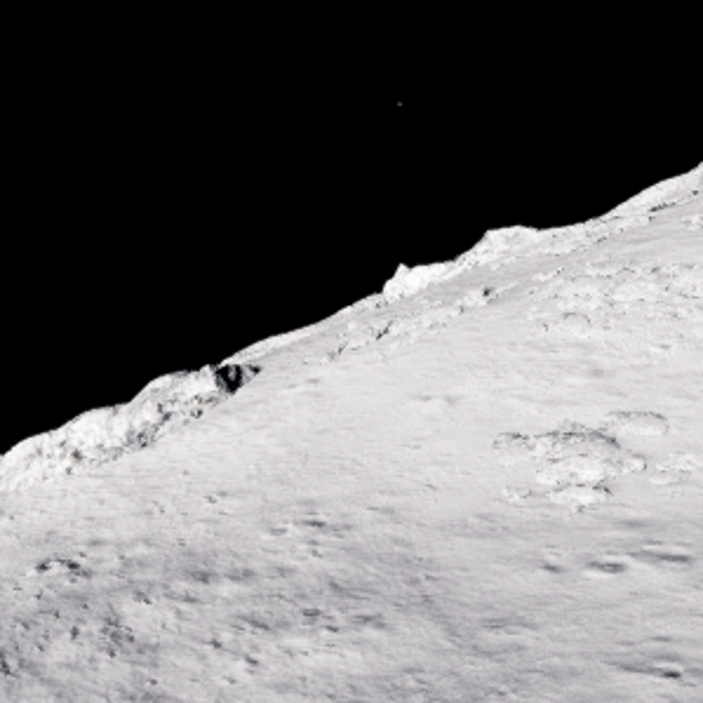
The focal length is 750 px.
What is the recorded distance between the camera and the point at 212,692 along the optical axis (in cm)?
1389

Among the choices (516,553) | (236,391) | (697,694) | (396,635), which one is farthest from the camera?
(236,391)

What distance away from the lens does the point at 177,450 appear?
3257 centimetres

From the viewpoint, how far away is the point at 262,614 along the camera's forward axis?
1686cm

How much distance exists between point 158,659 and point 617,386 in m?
16.4

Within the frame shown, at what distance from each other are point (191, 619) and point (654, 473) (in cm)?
1154

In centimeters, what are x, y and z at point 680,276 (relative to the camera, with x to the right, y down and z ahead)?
(1206, -292, 3136)

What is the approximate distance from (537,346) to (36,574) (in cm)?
1955

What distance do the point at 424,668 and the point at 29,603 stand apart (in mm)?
11784

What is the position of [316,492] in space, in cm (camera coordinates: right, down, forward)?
(-129, 437, 2372)

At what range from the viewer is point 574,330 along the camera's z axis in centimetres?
2979

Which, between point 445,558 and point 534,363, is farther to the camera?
point 534,363

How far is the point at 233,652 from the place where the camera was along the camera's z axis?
1533 cm

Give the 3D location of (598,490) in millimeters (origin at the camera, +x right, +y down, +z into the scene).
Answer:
(5487, 3201, 19102)

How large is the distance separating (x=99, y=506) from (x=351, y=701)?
17.8 meters

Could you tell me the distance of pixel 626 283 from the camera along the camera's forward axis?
104 ft

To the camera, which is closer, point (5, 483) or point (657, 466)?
point (657, 466)

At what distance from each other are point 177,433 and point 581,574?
74.9 feet

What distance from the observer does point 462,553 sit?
18.0 meters

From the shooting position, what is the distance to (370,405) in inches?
1176

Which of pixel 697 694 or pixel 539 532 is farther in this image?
pixel 539 532

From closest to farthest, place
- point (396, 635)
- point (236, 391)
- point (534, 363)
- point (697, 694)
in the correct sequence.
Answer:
point (697, 694), point (396, 635), point (534, 363), point (236, 391)

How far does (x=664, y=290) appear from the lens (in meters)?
30.8
